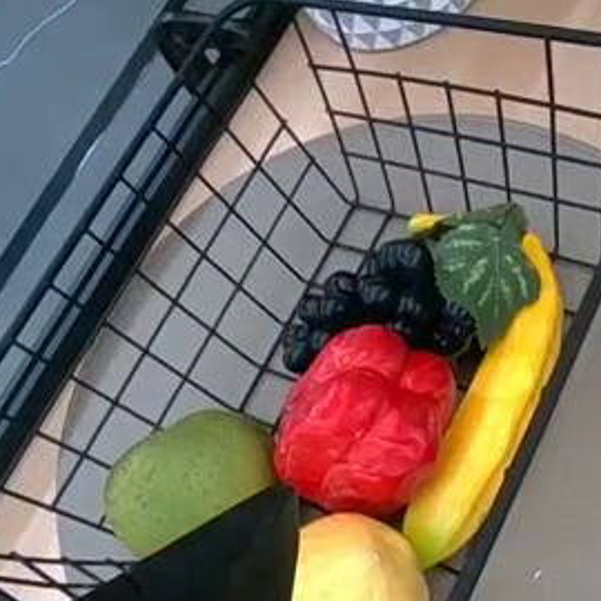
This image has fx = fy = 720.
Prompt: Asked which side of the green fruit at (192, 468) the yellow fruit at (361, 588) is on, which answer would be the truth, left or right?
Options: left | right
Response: right

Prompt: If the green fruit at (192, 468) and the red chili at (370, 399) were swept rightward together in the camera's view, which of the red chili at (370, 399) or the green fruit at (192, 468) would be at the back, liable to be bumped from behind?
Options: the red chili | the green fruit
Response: the green fruit

